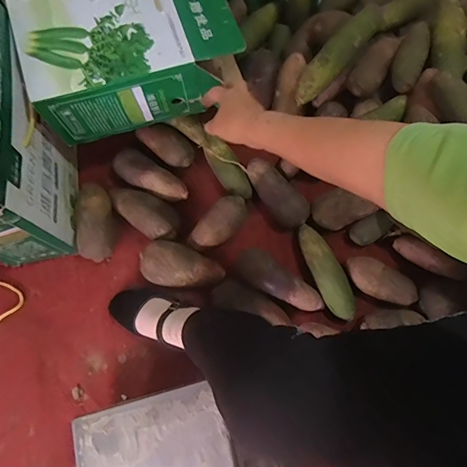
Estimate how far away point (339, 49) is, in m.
0.721
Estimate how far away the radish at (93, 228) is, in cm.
76.4
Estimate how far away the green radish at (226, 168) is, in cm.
79.3
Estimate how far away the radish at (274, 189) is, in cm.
77.6
